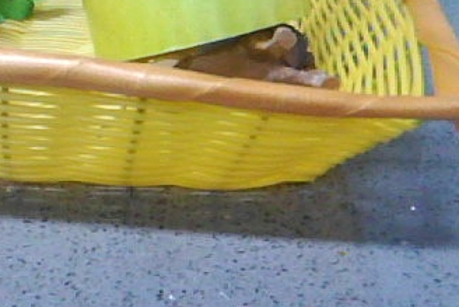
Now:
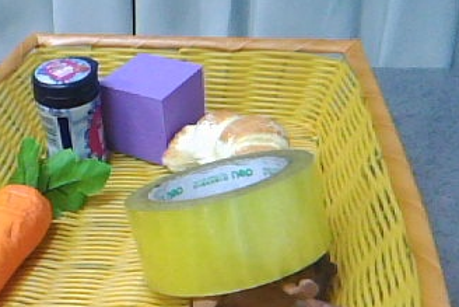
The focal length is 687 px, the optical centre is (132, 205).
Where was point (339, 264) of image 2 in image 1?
[317, 54]
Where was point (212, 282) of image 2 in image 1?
[172, 33]
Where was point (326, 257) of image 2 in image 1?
[303, 36]
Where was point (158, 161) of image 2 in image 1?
out of view
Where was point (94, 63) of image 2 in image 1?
out of view
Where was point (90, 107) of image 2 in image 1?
out of view
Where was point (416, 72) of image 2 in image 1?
out of view
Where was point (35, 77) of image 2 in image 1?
out of view
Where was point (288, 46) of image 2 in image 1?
out of view
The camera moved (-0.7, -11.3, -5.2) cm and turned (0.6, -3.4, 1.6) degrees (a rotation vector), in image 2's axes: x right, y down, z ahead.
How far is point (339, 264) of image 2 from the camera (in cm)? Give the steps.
Same point in image 1: (317, 54)
Lens distortion: small
Corrected for the turn = (317, 54) rotated by (-0.6, 3.4, -1.6) degrees = (357, 53)
Disparity in y = 53 - 264 = -211 px
Pixels from centre = 53 - 205 = -152 px
Depth = (focal length × move down - pixels from centre × move ahead) / disparity = (687 × (-11.3) - (-152) × (-5.2)) / (-211) = (-7763.1 - 790.4) / (-211) = -8553.5 / (-211) = 40.5 cm
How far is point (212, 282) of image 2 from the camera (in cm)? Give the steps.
Same point in image 1: (172, 33)
Lens distortion: small
Corrected for the turn = (172, 33) rotated by (-0.6, 3.4, -1.6) degrees = (208, 38)
Disparity in y = 38 - 282 = -244 px
Pixels from centre = 38 - 205 = -167 px
Depth = (focal length × move down - pixels from centre × move ahead) / disparity = (687 × (-11.3) - (-167) × (-5.2)) / (-244) = (-7763.1 - 868.4) / (-244) = -8631.5 / (-244) = 35.4 cm
